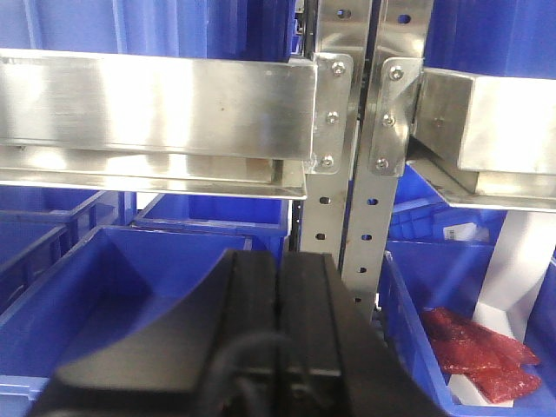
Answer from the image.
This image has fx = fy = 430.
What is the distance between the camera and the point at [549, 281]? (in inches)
It's about 35.2 inches away.
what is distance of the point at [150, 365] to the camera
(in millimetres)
62 millimetres.
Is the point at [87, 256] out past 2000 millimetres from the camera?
No.
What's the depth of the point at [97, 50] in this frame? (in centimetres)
It's 34.8 centimetres away.
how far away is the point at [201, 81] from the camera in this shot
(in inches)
Looks like 11.8 inches.
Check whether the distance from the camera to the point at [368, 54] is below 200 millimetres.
No.
